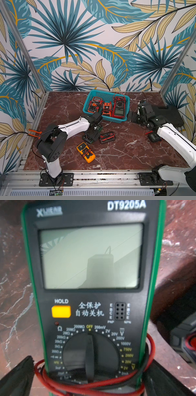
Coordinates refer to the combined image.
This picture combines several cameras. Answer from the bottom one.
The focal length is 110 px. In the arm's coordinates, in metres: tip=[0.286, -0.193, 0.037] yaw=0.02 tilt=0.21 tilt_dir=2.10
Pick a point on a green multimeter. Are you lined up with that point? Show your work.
Green multimeter: pixel (90, 301)
Where the gripper would land: (87, 359)
Offset right in the picture ≈ 0.002 m
Offset up in the picture ≈ 0.052 m
Picture right, in the arm's axes = (cos(yaw), sin(yaw)) = (cos(0.02), sin(0.02)) = (1.000, 0.020)
Picture up, in the arm's axes = (-sin(yaw), cos(yaw)) = (-0.020, 1.000)
Move = offset right × picture right + offset up × picture up = 0.002 × (1.000, 0.020) + 0.052 × (-0.020, 1.000) = (0.001, 0.052) m
Target = tip + move = (0.286, -0.193) + (0.001, 0.052) = (0.287, -0.141) m
Distance to move = √(0.001² + 0.052²) = 0.052 m
Lined up (within 0.02 m)? 0.052 ≥ 0.02, so no
